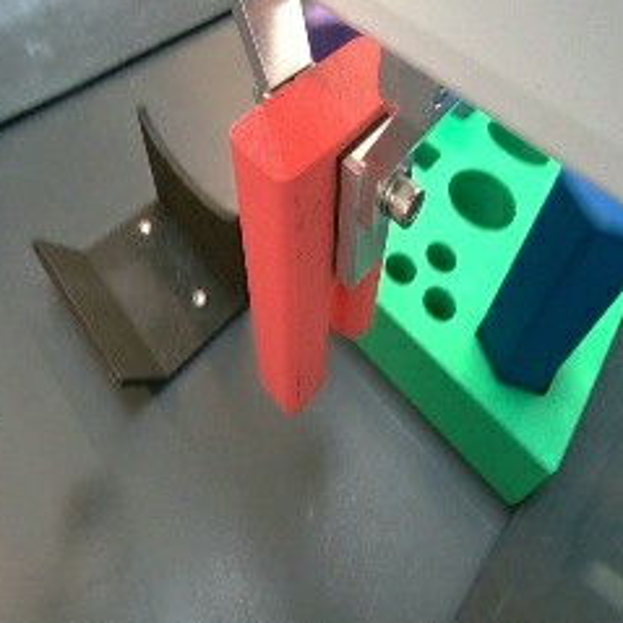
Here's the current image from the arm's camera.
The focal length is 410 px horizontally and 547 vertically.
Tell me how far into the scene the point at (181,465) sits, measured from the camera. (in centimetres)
26.3 centimetres
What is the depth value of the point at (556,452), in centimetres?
22.8 centimetres
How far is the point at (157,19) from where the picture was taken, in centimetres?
46.6 centimetres
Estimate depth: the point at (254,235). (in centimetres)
13.0 centimetres
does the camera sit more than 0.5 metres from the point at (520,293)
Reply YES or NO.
NO
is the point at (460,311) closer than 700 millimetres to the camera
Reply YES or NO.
YES
